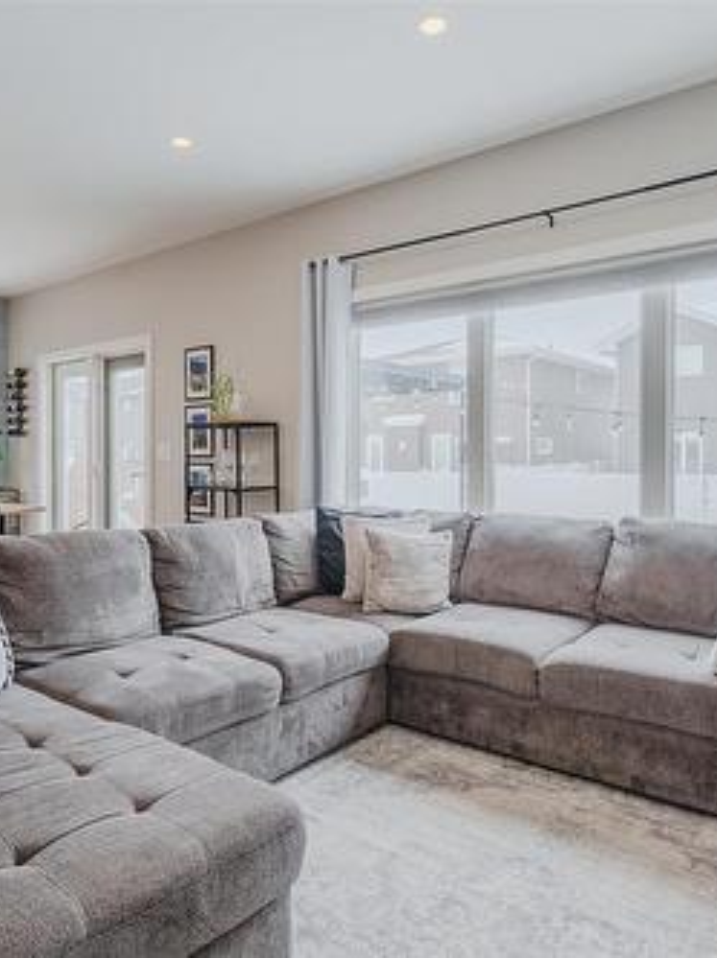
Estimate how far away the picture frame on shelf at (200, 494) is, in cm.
523.8
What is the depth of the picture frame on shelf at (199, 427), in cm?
526.6
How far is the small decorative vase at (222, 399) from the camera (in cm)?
480.9
